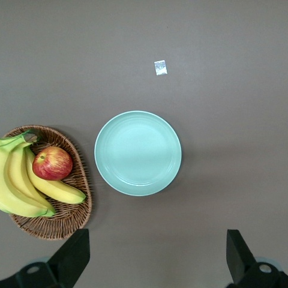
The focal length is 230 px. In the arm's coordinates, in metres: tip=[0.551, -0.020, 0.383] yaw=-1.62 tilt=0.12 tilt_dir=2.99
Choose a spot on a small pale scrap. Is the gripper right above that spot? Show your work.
Small pale scrap: pixel (161, 67)
Where the gripper would land: (170, 140)
Gap right in the image ≈ -0.018 m
Gap up in the image ≈ 0.162 m
Image right, in the arm's axes = (cos(yaw), sin(yaw)) = (cos(-1.62), sin(-1.62)) = (-0.049, -0.999)
Image up, in the arm's axes = (-sin(yaw), cos(yaw)) = (0.999, -0.049)
Move = gap right · image right + gap up · image up = -0.018 · (-0.049, -0.999) + 0.162 · (0.999, -0.049) = (0.163, 0.010) m
Goal = tip + move = (0.551, -0.020) + (0.163, 0.010) = (0.714, -0.010) m
Length of the move = √(0.163² + 0.010²) = 0.163 m
Lined up (within 0.02 m)? 0.163 ≥ 0.02, so no
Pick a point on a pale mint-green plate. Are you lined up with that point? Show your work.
Pale mint-green plate: pixel (138, 153)
Where the gripper would land: (170, 140)
Gap right in the image ≈ -0.078 m
Gap up in the image ≈ -0.030 m
Image right, in the arm's axes = (cos(yaw), sin(yaw)) = (cos(-1.62), sin(-1.62)) = (-0.049, -0.999)
Image up, in the arm's axes = (-sin(yaw), cos(yaw)) = (0.999, -0.049)
Move = gap right · image right + gap up · image up = -0.078 · (-0.049, -0.999) + (-0.030) · (0.999, -0.049) = (-0.026, 0.079) m
Goal = tip + move = (0.551, -0.020) + (-0.026, 0.079) = (0.525, 0.059) m
Length of the move = √((-0.026)² + 0.079²) = 0.083 m
Lined up (within 0.02 m)? 0.083 ≥ 0.02, so no
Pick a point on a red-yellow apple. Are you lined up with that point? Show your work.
Red-yellow apple: pixel (52, 163)
Where the gripper would land: (170, 140)
Gap right in the image ≈ -0.244 m
Gap up in the image ≈ -0.031 m
Image right, in the arm's axes = (cos(yaw), sin(yaw)) = (cos(-1.62), sin(-1.62)) = (-0.049, -0.999)
Image up, in the arm's axes = (-sin(yaw), cos(yaw)) = (0.999, -0.049)
Move = gap right · image right + gap up · image up = -0.244 · (-0.049, -0.999) + (-0.031) · (0.999, -0.049) = (-0.019, 0.245) m
Goal = tip + move = (0.551, -0.020) + (-0.019, 0.245) = (0.532, 0.225) m
Length of the move = √((-0.019)² + 0.245²) = 0.246 m
Lined up (within 0.02 m)? 0.246 ≥ 0.02, so no
